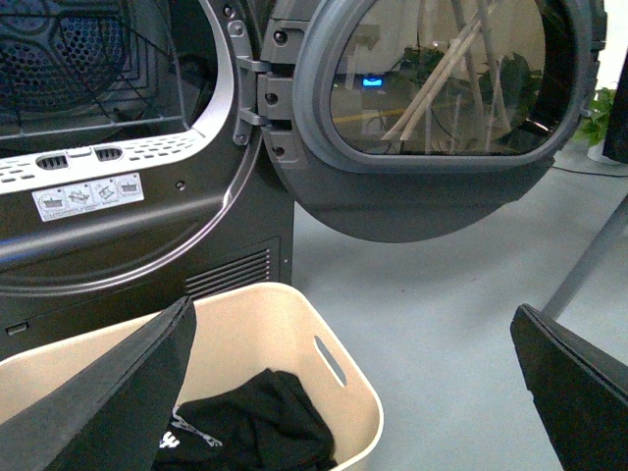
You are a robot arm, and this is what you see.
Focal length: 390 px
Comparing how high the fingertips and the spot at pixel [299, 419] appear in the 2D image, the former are higher.
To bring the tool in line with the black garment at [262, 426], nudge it left.
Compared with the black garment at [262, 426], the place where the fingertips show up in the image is higher.
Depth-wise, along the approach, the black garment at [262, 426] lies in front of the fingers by 0.211 meters.
